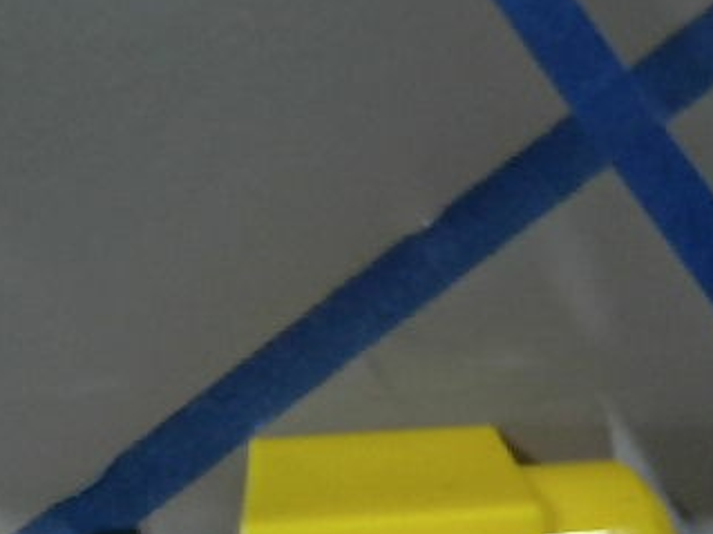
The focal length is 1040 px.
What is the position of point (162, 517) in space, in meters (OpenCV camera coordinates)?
(-0.029, 0.038, 0.162)

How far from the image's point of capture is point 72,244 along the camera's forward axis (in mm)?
154

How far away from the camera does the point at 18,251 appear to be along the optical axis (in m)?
0.154

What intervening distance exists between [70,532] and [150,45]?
0.244 feet

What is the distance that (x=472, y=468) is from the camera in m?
0.144

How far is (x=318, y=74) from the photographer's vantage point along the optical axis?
0.151 metres

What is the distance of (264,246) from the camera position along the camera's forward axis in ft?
0.509

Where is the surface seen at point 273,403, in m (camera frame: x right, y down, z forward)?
(-0.012, 0.020, 0.160)

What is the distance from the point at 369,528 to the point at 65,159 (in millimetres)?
68

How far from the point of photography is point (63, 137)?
0.151 meters

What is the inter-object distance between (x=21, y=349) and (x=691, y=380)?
0.102 meters

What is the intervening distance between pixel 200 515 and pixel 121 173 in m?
0.053

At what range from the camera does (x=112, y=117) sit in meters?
0.151

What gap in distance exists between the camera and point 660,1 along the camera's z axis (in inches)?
5.94

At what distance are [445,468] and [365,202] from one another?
40 millimetres

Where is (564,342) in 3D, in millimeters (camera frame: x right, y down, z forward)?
(32, 12, 160)

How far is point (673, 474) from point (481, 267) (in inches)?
1.79

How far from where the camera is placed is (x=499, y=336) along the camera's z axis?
16.0 centimetres
